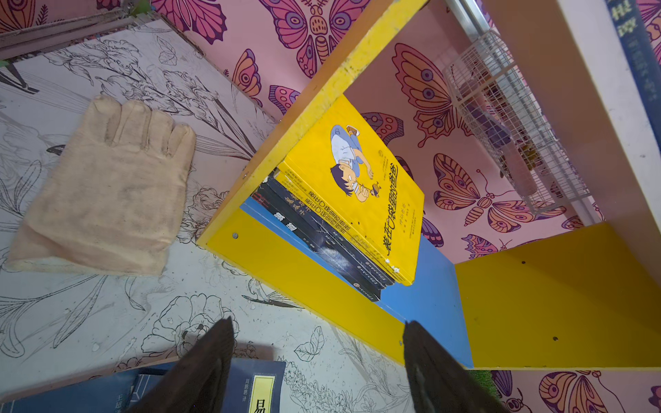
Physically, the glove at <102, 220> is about 239 mm in length.
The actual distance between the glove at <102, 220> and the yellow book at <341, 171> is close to 286 mm.
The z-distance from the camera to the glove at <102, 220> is 275 mm.
